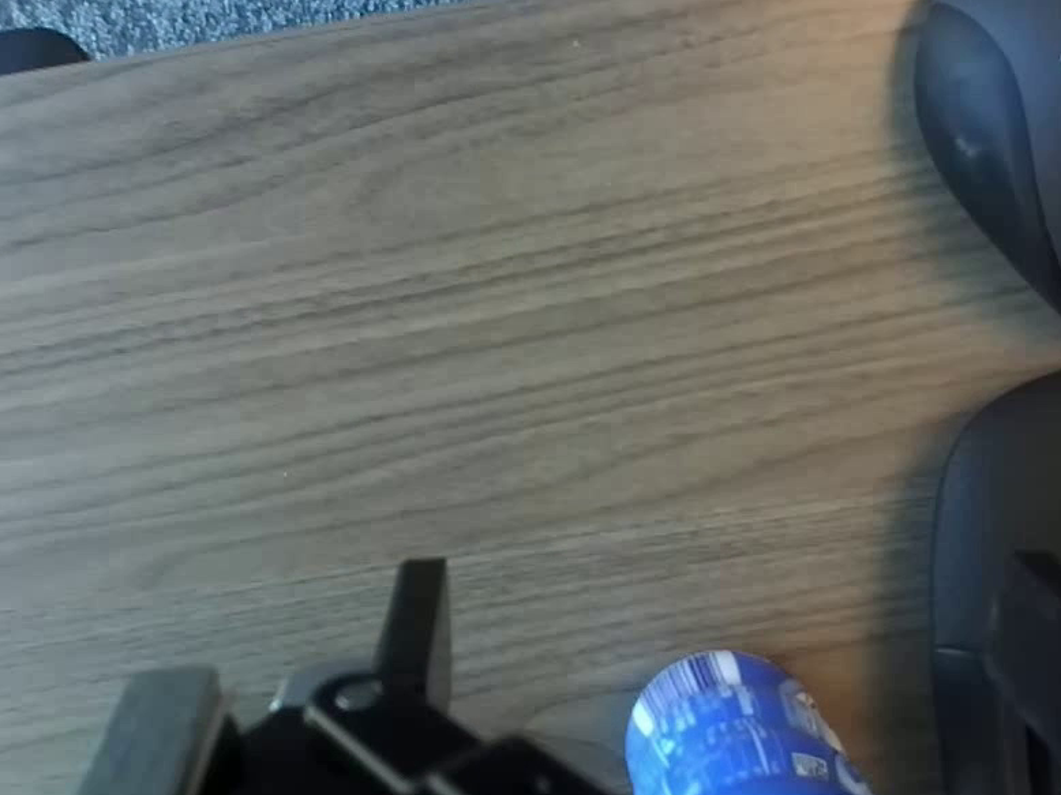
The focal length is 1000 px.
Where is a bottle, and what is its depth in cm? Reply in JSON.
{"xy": [733, 732], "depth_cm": 23.8}
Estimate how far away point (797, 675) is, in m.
0.293
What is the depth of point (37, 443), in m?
0.278
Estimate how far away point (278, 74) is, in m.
0.254
